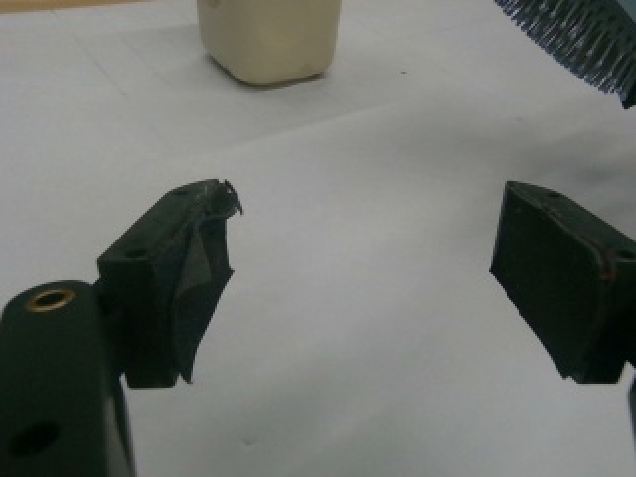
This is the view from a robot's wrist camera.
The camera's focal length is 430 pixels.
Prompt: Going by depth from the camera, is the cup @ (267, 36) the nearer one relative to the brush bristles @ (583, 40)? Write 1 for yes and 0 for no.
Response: 0

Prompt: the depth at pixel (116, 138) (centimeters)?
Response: 24.5 centimeters

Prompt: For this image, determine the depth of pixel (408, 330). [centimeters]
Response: 17.3 centimeters

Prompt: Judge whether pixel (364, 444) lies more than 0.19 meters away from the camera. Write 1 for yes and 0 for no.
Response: 0

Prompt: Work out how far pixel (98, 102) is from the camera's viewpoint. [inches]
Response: 10.5 inches

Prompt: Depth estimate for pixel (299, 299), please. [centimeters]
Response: 17.9 centimeters

